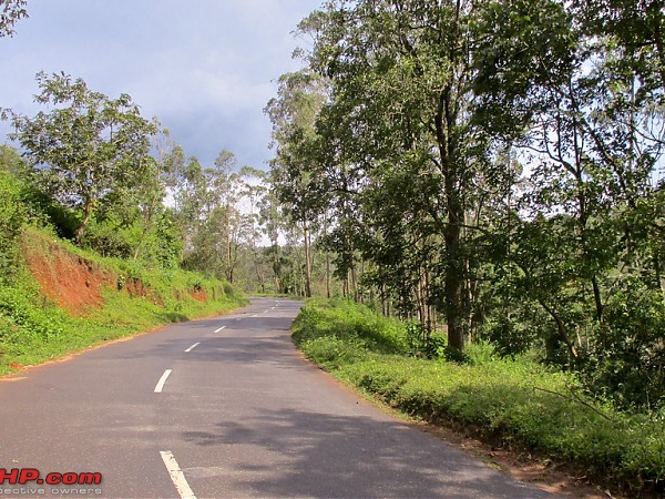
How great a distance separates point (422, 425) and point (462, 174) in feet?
25.2

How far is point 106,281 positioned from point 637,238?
21717 mm

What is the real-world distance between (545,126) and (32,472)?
1061cm

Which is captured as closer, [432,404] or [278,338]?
[432,404]

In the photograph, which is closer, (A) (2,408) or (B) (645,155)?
(A) (2,408)

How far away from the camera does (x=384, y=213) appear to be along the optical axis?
14996 mm

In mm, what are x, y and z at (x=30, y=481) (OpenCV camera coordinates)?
(-2766, 2128, 4965)

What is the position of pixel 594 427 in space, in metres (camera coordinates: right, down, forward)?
(2.95, 2.00, 6.05)

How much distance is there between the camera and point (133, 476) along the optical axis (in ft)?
16.7

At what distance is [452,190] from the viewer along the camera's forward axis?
14.0 m

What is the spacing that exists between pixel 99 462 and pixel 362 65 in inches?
528

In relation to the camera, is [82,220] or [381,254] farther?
[82,220]

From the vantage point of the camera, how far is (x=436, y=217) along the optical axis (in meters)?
14.3

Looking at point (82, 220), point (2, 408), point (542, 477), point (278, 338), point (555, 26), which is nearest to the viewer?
point (542, 477)

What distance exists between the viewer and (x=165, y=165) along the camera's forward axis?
1176 inches

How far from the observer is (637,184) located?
9734 mm

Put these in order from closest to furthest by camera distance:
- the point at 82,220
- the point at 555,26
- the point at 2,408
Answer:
the point at 2,408, the point at 555,26, the point at 82,220

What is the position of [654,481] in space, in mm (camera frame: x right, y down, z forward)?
(3048, 2197, 5076)

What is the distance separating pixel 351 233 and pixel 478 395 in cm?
1005

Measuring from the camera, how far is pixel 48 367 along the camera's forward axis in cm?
1208

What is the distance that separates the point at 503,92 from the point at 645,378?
20.5ft

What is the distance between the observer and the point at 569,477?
18.6 feet

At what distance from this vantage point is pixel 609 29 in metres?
10.1
